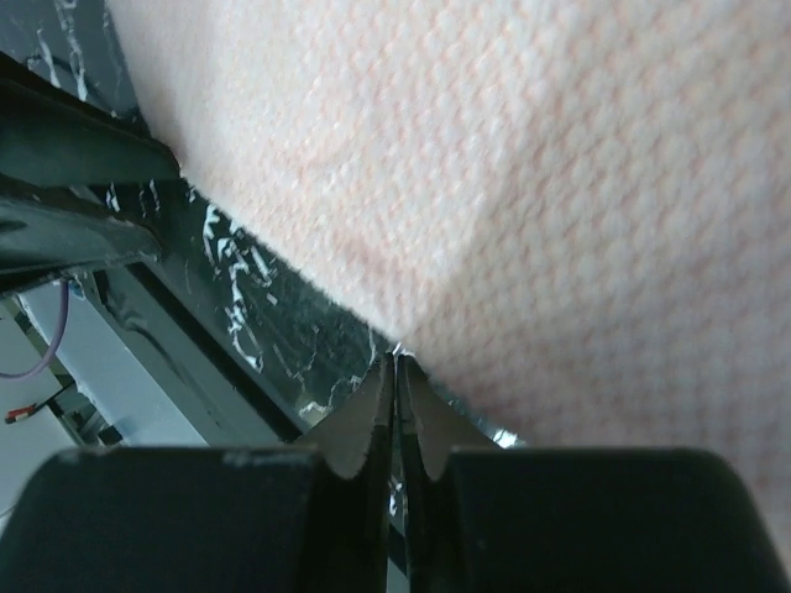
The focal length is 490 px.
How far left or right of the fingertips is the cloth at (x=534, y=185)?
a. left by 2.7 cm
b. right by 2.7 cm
b
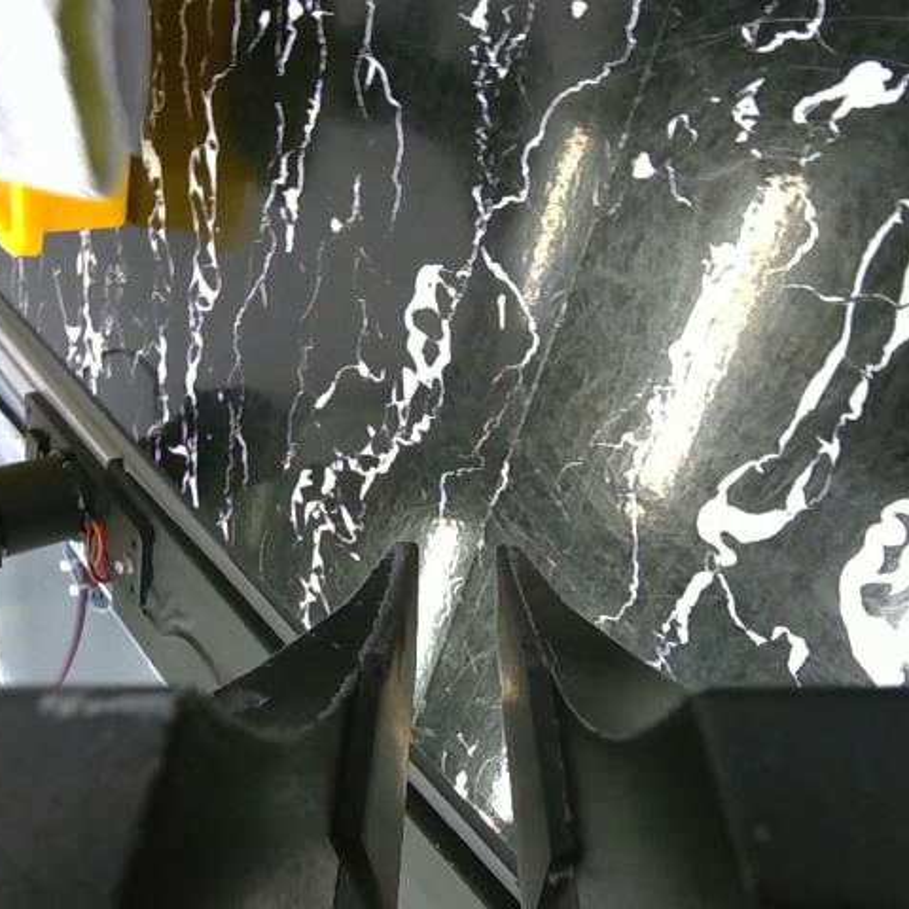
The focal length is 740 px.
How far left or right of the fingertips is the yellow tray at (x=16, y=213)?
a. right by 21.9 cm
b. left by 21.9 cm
b
